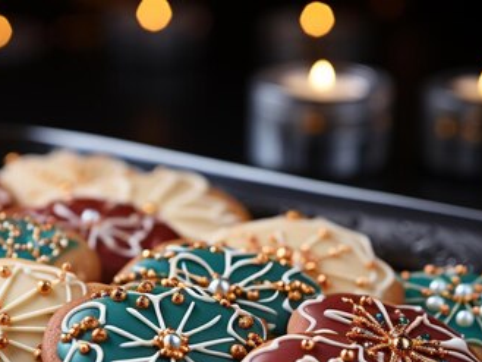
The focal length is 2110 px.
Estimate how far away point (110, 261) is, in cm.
73.1
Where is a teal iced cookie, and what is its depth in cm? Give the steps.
Pixel: (150, 359)
Edges: (44, 359), (261, 342)
Apparent size = √((261 - 44)² + (359 - 342)²) = 218 px
Physical size ≈ 6.4 cm
Depth = focal length × physical size / apparent size = 2110 × 6.4 / 218 = 61.9 cm
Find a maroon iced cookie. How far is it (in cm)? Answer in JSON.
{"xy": [410, 358], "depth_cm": 63.0}
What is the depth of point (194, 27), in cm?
114.8
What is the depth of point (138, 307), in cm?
63.7
